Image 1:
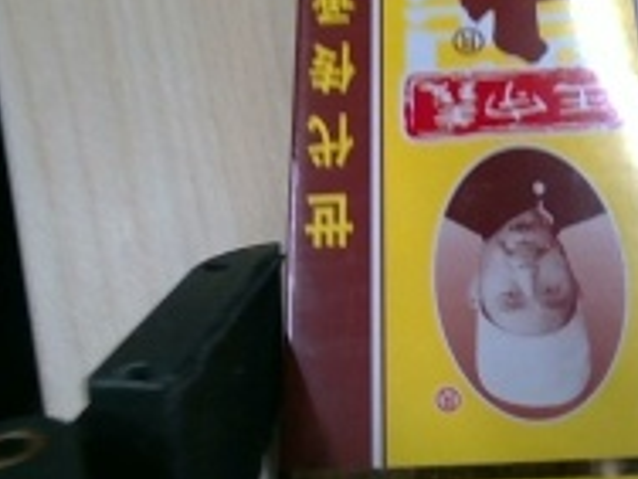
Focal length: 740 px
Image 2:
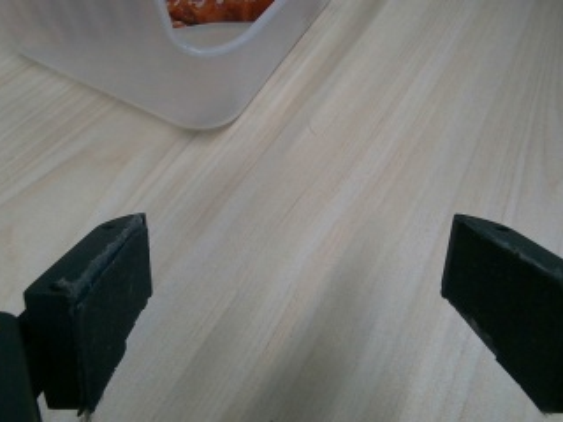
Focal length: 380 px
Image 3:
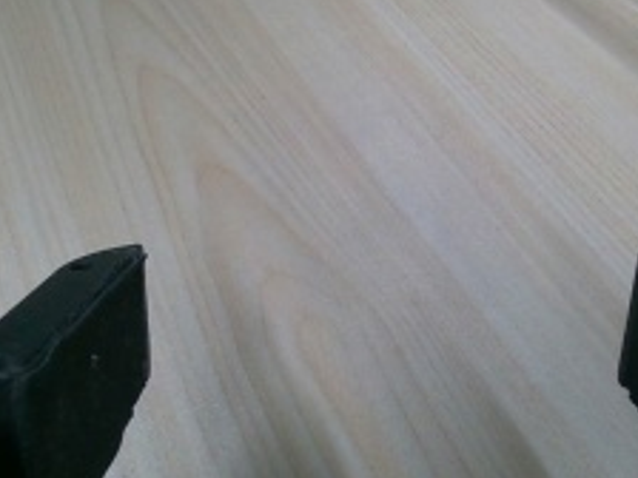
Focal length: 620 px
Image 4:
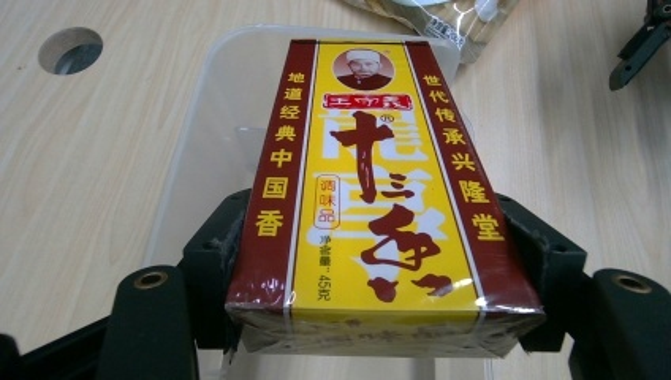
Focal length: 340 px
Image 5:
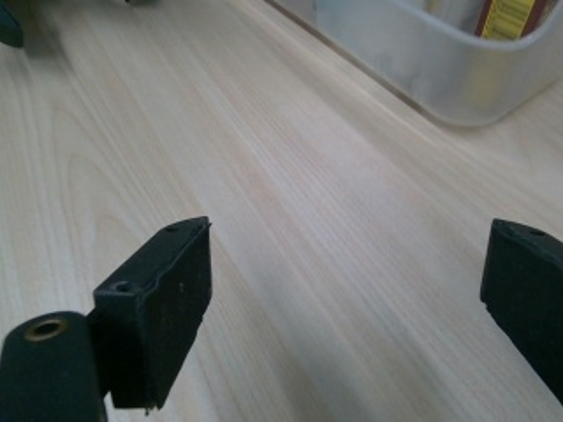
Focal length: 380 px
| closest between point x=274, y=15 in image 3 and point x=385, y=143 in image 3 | Point x=385, y=143 in image 3. |
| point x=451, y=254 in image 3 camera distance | 14.6 centimeters. |
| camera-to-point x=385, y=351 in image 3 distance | 13.4 centimeters. |
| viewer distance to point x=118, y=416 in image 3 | 8.5 centimeters. |
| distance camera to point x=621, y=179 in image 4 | 24.8 centimeters. |
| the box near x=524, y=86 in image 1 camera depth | 8.8 centimeters. |
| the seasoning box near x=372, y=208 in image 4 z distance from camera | 7.3 centimeters. |
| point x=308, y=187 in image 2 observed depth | 16.8 centimeters. |
